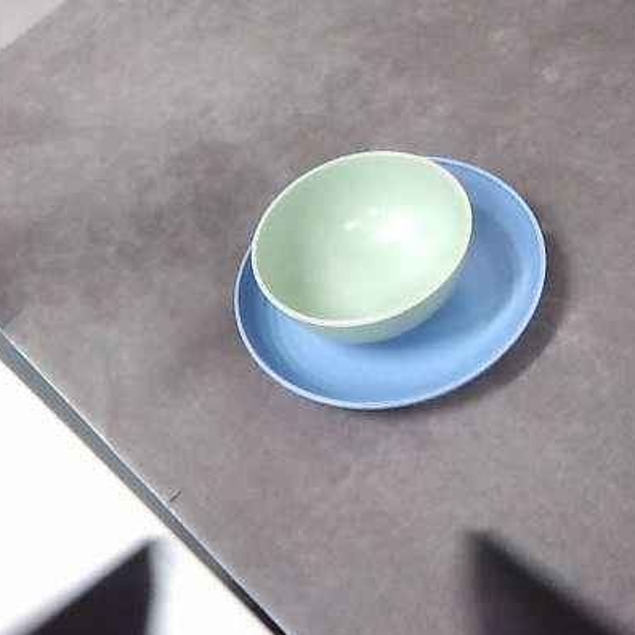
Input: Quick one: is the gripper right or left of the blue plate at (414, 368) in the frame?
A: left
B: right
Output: A: left
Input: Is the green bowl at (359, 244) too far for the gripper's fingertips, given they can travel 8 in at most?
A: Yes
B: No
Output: A: Yes
